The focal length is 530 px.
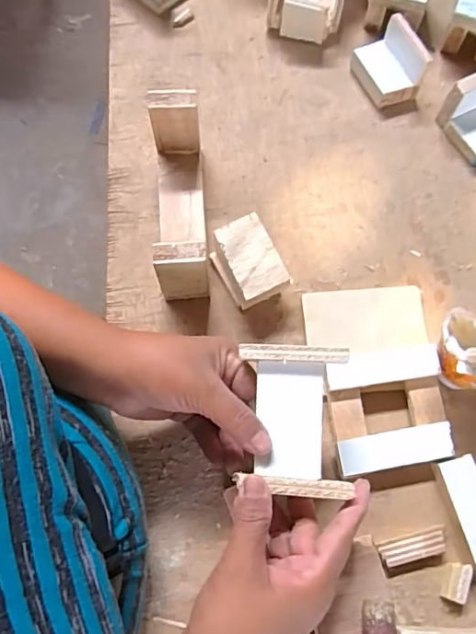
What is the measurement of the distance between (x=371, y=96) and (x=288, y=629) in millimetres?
474

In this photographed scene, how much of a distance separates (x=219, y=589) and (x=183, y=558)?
0.356 ft

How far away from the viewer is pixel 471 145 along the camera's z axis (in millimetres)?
499

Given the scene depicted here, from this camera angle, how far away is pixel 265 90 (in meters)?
0.535

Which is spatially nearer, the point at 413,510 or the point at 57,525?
the point at 57,525

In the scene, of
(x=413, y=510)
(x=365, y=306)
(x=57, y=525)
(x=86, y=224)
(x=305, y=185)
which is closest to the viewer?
(x=57, y=525)

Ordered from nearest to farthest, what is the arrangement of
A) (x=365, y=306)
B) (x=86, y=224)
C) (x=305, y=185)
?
(x=365, y=306), (x=305, y=185), (x=86, y=224)

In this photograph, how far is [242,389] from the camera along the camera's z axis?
364 millimetres

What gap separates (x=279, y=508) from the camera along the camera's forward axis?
34.9 centimetres

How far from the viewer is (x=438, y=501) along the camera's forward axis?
395 mm

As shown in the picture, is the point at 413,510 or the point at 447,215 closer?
the point at 413,510

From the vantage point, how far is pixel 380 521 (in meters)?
0.391

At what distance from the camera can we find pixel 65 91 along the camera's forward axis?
150.3 centimetres

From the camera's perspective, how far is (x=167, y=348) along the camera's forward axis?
346 mm

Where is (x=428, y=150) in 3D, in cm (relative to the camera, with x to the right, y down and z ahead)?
(18.4, -15.8, 51.0)

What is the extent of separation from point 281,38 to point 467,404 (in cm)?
40.7

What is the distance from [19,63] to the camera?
5.190 ft

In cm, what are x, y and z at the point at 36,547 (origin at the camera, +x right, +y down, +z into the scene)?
(-8.9, 10.3, 23.0)

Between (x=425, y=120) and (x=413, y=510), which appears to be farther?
(x=425, y=120)

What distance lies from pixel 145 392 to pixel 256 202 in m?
0.233

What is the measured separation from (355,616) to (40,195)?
1.281m

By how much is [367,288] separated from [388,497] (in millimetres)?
175

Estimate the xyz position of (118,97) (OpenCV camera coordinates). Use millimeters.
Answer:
(-117, -215, 531)
